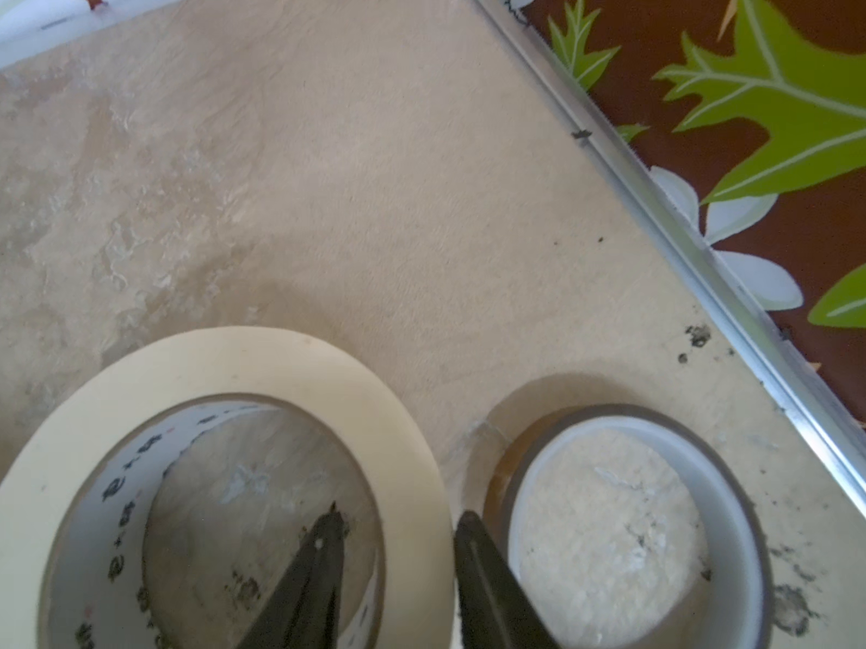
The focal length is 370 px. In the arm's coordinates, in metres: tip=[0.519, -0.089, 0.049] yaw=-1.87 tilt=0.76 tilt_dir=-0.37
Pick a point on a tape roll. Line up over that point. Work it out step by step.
Tape roll: pixel (54, 592)
Going straight down, the gripper lands at: (396, 534)
Offset right in the image ~ -0.081 m
Offset up in the image ~ -0.011 m
Image right, in the arm's axes = (cos(yaw), sin(yaw)) = (cos(-1.87), sin(-1.87)) = (-0.295, -0.956)
Image up, in the arm's axes = (-sin(yaw), cos(yaw)) = (0.956, -0.295)
Move = offset right * image right + offset up * image up = -0.081 * (-0.295, -0.956) + (-0.011) * (0.956, -0.295) = (0.013, 0.081) m
Goal = tip + move = (0.519, -0.089) + (0.013, 0.081) = (0.532, -0.008) m
Distance to move = sqrt(0.013**2 + 0.081**2) = 0.082 m
Lined up already (within 0.02 m)? 0.082 >= 0.02, so no
